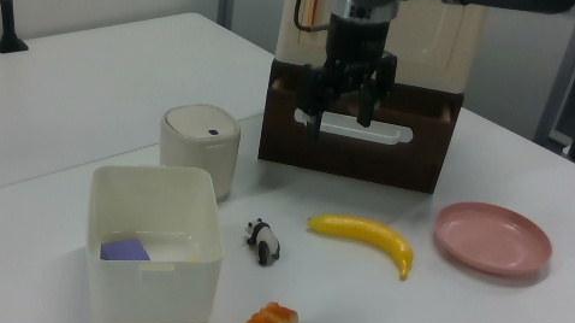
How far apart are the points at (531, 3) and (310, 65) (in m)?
0.329
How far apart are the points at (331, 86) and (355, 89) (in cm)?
3.6
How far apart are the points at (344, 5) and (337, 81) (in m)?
0.103
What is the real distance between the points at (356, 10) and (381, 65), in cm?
12.9
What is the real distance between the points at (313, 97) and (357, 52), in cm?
7.8
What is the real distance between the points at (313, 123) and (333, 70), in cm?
7.7
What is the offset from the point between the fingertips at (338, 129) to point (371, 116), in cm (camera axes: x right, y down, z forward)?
4.6, -1.9, 0.3
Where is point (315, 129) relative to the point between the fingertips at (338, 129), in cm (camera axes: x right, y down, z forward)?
-3.7, 0.3, -3.5
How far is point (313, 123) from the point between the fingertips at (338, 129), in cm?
5.9
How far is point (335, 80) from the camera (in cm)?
94.8
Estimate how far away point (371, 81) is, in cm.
97.5
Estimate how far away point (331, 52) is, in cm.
93.7
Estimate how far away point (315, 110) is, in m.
0.962
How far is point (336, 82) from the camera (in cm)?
95.2
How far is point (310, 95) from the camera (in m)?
0.938
